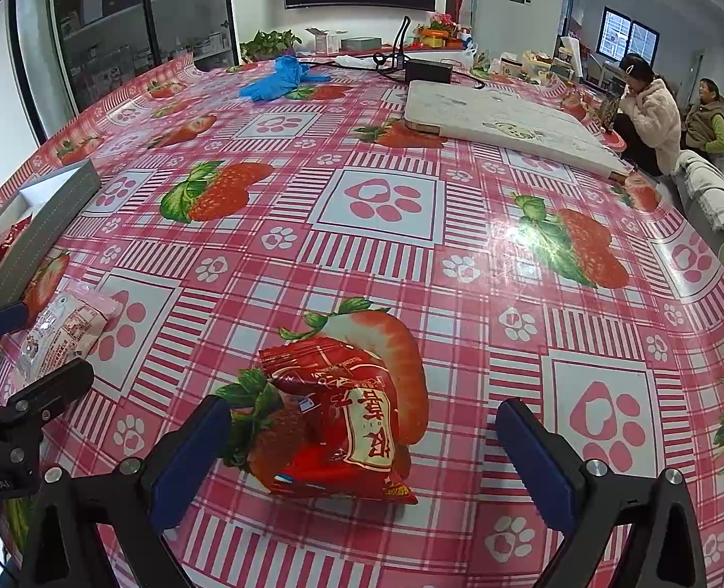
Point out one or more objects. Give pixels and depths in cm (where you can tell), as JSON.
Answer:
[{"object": "red snack packet", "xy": [338, 425], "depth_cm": 8.8}, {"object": "snack box", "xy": [45, 229]}, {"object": "nougat packet", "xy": [66, 332]}]

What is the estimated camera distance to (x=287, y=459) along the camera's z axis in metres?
0.099

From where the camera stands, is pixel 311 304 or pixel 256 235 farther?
pixel 256 235

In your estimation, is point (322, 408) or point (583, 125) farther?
point (583, 125)

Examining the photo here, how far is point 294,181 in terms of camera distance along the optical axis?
0.203 metres

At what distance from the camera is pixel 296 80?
14.82 inches

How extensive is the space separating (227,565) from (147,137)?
0.441m

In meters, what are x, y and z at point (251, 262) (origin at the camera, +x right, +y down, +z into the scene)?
(-0.057, -0.017, 0.157)

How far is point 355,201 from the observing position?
0.187m

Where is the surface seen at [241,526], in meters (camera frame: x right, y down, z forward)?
(-0.042, 0.080, 0.082)

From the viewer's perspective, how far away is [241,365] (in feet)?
0.400

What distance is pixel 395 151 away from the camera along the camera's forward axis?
232 mm

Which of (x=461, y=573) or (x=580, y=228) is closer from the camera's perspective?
(x=461, y=573)

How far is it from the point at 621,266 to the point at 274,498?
0.758 ft

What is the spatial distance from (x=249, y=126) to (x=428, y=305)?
269 mm

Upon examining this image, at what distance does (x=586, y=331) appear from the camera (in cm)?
13.0

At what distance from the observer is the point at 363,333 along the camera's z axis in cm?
13.2

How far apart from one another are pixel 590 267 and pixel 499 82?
18.49 inches
